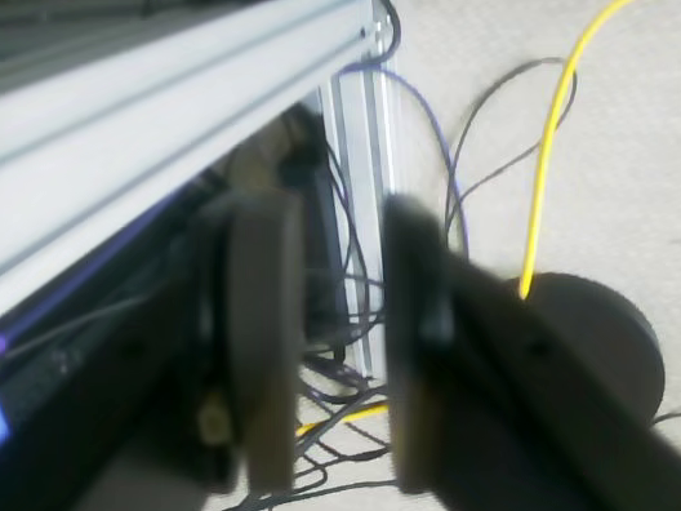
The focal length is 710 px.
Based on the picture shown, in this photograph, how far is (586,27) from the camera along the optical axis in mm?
556

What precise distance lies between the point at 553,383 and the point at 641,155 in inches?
22.33

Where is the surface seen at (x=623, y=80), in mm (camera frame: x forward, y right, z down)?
(566, 224, -138)

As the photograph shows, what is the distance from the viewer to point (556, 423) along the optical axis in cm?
6.9

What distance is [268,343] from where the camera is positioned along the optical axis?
0.092 meters

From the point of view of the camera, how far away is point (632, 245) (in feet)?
2.048

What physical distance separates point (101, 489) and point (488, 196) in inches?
23.51

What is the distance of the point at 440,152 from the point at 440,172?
0.059 ft

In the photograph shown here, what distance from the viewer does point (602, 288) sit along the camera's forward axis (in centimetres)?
64.3

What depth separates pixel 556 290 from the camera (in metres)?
0.624

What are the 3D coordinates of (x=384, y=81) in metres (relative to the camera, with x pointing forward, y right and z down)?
(0.608, 0.038, -0.147)

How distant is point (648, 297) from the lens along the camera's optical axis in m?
0.642

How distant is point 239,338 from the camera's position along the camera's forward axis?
0.091 metres

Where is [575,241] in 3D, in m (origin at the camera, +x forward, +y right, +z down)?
(0.637, 0.211, -0.012)

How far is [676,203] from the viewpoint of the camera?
598 mm

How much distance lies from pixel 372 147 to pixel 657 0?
9.44 inches
